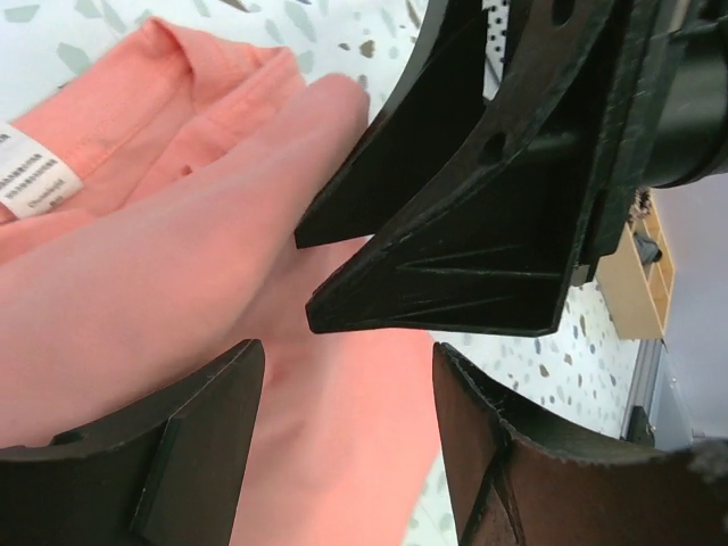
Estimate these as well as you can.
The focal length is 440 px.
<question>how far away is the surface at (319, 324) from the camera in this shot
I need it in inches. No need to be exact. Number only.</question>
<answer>6</answer>
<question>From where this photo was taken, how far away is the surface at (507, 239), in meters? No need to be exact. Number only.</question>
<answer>0.14</answer>
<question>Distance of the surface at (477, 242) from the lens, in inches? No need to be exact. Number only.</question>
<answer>5</answer>
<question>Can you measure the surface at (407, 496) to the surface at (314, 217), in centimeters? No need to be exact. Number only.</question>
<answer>16</answer>
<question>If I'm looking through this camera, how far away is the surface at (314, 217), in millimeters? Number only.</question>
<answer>179</answer>
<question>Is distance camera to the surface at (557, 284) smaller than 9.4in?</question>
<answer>yes</answer>
